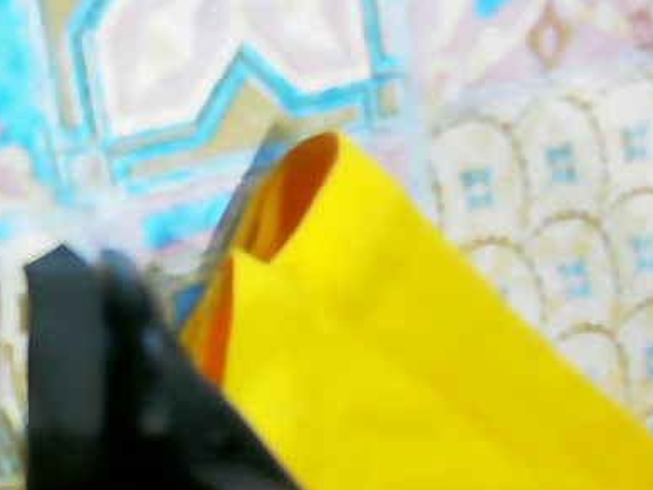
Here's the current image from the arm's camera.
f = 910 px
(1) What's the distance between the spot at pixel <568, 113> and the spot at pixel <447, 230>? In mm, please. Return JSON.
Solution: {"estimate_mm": 48}
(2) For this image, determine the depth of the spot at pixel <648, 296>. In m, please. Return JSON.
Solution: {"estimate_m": 0.272}
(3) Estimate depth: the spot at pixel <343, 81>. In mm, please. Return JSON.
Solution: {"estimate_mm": 208}
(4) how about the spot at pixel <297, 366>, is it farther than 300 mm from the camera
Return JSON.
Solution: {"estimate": false}
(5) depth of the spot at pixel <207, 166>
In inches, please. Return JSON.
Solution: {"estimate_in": 7.2}
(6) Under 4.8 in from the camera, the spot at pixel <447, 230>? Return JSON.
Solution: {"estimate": false}
